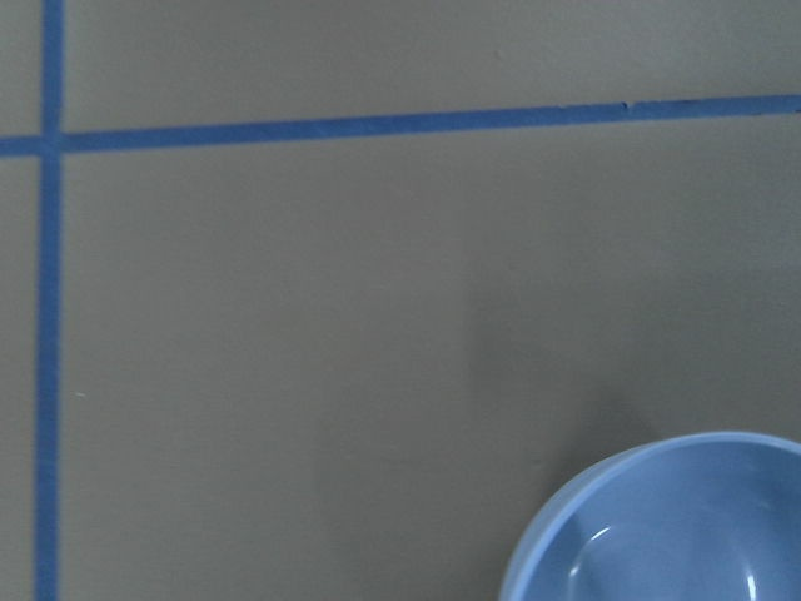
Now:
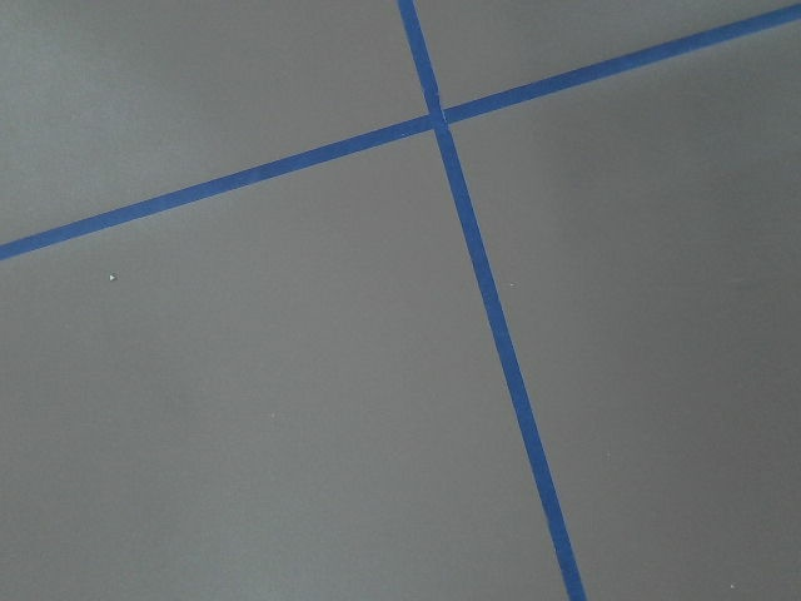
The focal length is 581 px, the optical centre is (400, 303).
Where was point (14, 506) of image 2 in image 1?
out of view
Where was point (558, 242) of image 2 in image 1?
[164, 350]
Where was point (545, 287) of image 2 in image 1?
[127, 409]
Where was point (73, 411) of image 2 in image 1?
out of view
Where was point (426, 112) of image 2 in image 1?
[38, 130]
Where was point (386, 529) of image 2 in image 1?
out of view
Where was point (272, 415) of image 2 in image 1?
out of view
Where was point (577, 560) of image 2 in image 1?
out of view
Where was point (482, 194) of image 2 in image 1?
[79, 260]
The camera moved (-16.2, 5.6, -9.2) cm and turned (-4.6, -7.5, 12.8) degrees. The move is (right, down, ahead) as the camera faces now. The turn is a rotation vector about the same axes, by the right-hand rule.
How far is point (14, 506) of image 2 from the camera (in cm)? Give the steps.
In image 1: out of view, so can't triangulate
Estimated depth ≈ 38.3 cm
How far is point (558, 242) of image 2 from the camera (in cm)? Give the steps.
In image 1: (164, 350)
Lens distortion: small
With the camera's turn undone = (164, 350) rotated by (4.6, 7.5, -12.8) degrees = (259, 343)
Shift in x = 259 − 558 = -299 px
Pixels from centre = 259 − 400 = -141 px
Depth = (focal length × move right − pixels from centre × move ahead) ÷ shift = (581 × (-16.2) − (-141) × (-9.2)) ÷ (-299) = (-9412.2 − 1297.2) ÷ (-299) = -10709.4 ÷ (-299) = 35.8 cm
